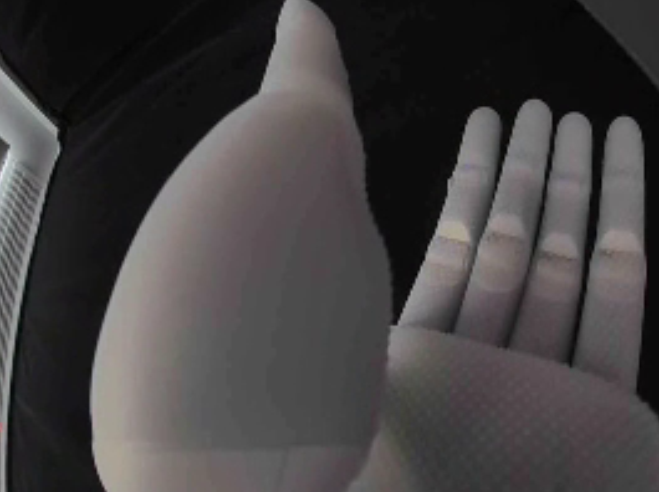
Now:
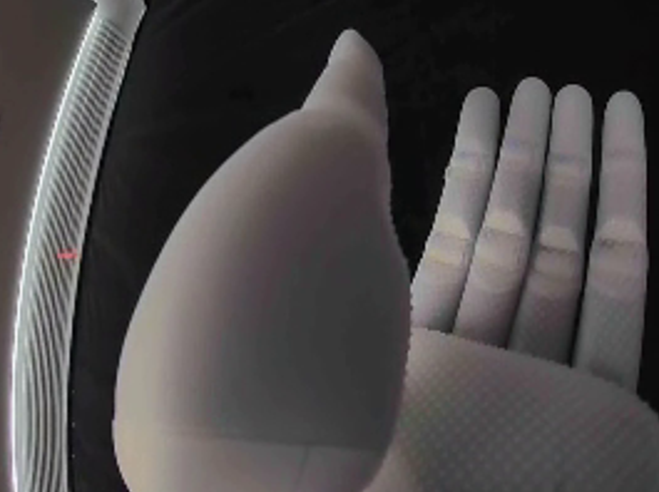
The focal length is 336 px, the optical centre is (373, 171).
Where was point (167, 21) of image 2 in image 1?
[84, 159]
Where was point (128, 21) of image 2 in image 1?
[42, 163]
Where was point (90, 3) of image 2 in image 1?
[3, 145]
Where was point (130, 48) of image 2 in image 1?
[45, 192]
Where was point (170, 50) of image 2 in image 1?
[84, 195]
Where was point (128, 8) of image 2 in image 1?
[42, 149]
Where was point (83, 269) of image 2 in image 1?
[10, 444]
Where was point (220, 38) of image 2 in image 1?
[132, 179]
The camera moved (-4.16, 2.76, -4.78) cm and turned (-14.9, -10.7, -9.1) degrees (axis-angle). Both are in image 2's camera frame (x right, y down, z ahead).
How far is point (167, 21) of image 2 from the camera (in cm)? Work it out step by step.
In image 1: (84, 159)
Lens distortion: too large to triangulate
Estimated depth ≈ 124.8 cm
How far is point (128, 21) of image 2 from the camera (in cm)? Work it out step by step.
In image 1: (42, 163)
Lens distortion: too large to triangulate
Estimated depth ≈ 132.4 cm
